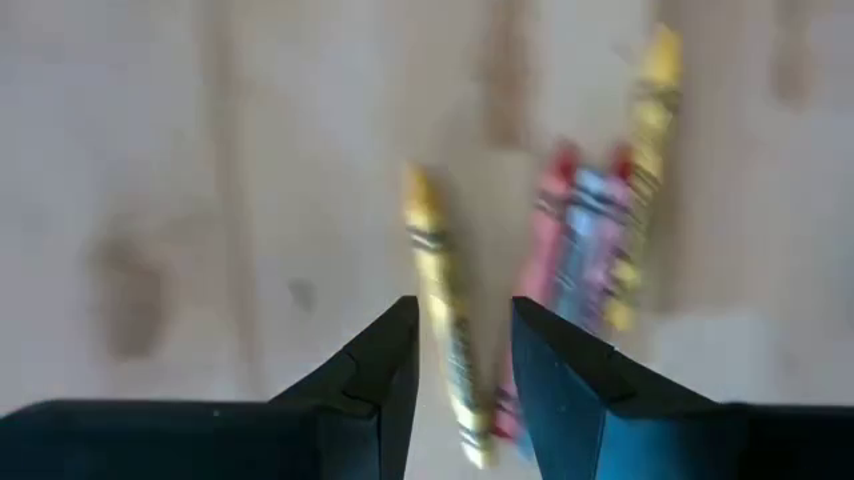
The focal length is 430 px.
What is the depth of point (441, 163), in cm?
12.7
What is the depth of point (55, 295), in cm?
11.0
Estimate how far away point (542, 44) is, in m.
0.129
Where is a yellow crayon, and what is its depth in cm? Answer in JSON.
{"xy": [659, 82], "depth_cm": 13.3}
